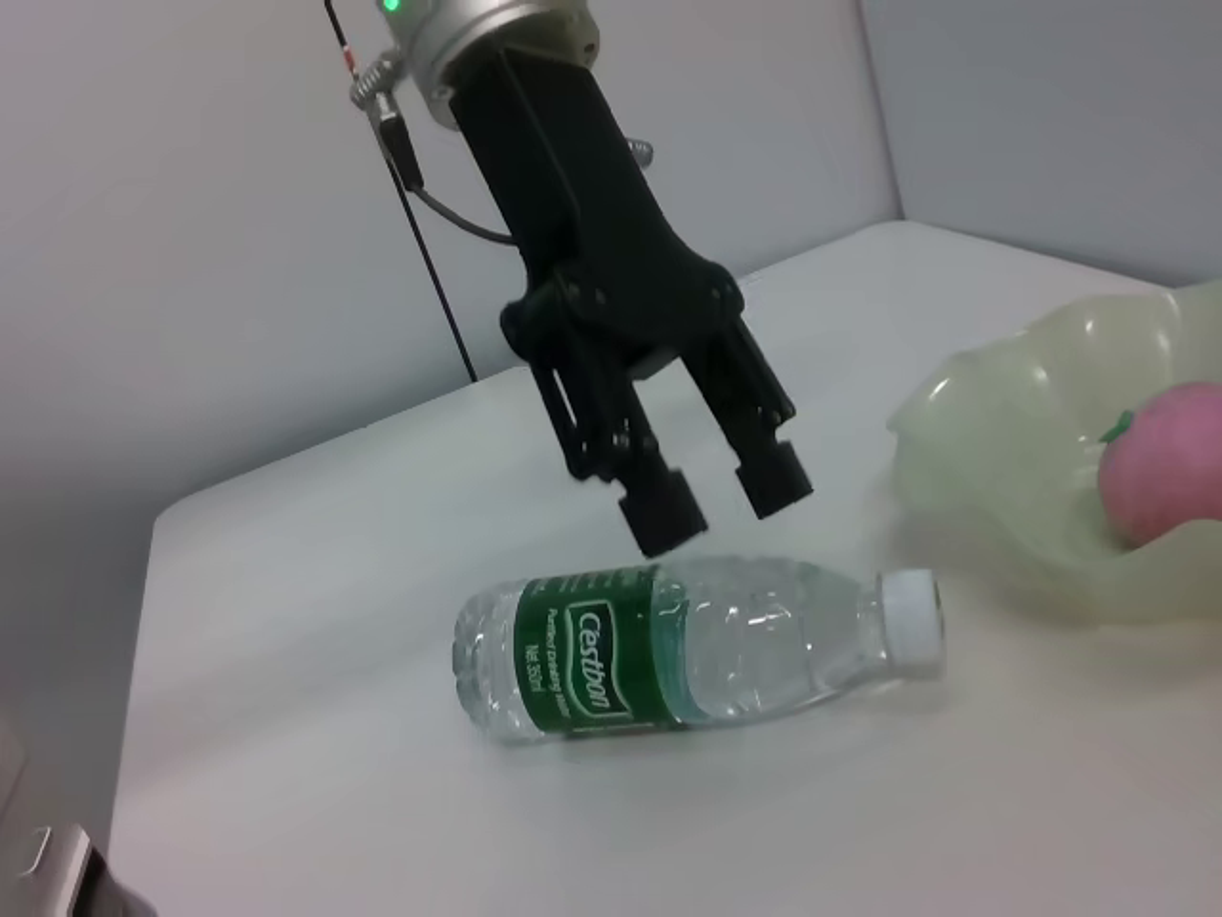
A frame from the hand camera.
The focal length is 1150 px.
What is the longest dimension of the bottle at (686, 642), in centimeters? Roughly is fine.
Physically, the bottle at (686, 642) is about 18 cm in length.

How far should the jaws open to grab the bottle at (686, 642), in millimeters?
The true width of the bottle at (686, 642) is 61 mm.

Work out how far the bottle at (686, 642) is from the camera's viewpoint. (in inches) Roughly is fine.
The bottle at (686, 642) is at a depth of 16 in.

